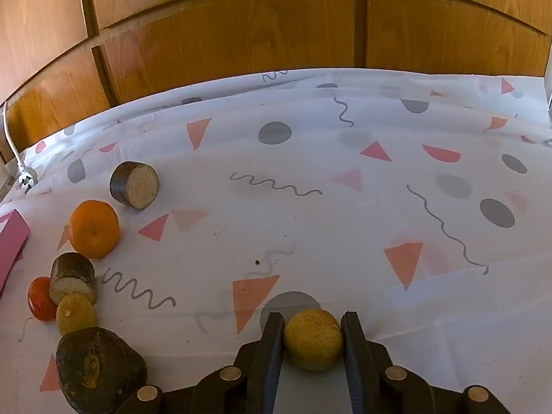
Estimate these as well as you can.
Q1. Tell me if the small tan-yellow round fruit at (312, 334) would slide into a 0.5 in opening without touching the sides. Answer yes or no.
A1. no

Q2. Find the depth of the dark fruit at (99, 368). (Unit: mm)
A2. 85 mm

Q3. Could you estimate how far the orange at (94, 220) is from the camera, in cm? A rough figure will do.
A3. 14 cm

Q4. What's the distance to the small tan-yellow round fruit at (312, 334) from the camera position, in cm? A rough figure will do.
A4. 10 cm

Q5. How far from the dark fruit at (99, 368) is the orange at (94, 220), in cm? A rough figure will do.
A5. 10 cm

